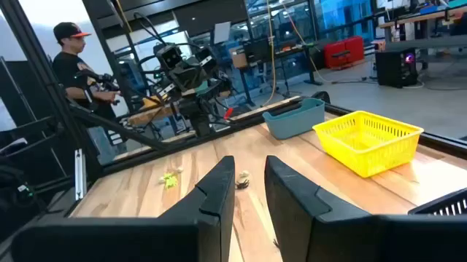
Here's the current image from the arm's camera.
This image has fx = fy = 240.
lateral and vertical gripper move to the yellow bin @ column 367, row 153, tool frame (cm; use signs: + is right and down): [19.1, 10.2]
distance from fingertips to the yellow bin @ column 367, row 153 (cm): 31.0
